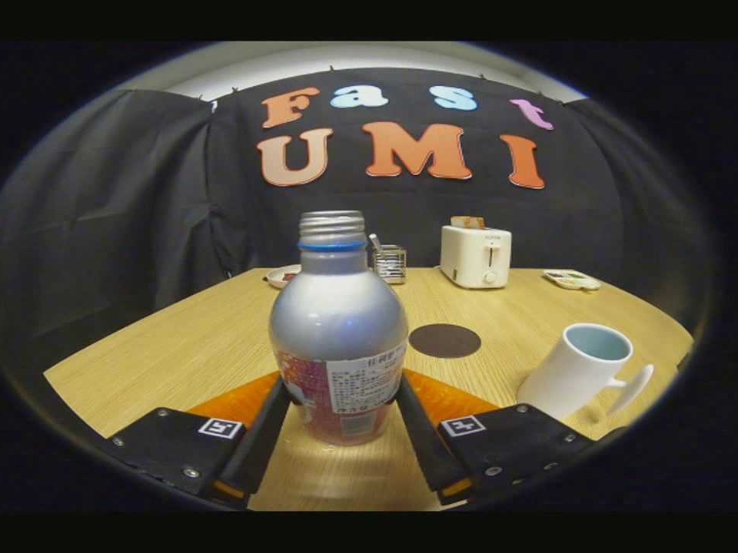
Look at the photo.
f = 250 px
Camera-to-toaster located at (477, 256) range?
[a] 156 centimeters [b] 54 centimeters [c] 109 centimeters [d] 77 centimeters
b
distance camera the bottle located at (337, 338)
[a] 9 centimeters [b] 6 centimeters
a
Answer this for the image: the point at (241, 156) closer to the camera than the point at (233, 403)?
[a] No [b] Yes
a
Compared with the point at (351, 288), is the point at (527, 250) farther from the camera?
[a] Yes [b] No
a
